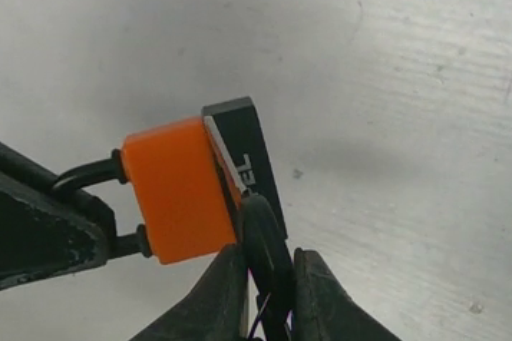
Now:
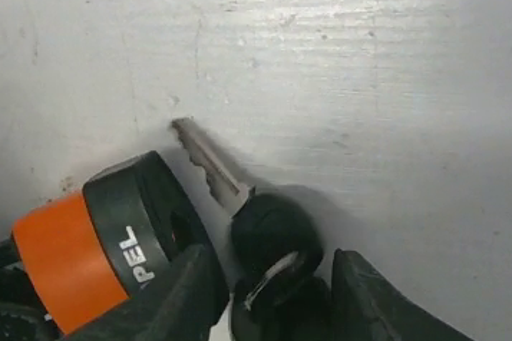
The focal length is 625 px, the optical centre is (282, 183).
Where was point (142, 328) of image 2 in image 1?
on the gripper
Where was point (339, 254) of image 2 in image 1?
on the gripper
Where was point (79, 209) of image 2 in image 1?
moved
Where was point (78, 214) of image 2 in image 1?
moved
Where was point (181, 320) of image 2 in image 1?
on the gripper
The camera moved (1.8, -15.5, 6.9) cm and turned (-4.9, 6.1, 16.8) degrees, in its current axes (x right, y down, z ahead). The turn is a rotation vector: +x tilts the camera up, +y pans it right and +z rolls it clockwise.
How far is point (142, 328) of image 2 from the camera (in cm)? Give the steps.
Match in image 1: it moves with the camera, so can't triangulate
Depth: about 9.2 cm
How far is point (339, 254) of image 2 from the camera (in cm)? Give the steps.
Match in image 1: it moves with the camera, so can't triangulate
Depth: about 14.1 cm
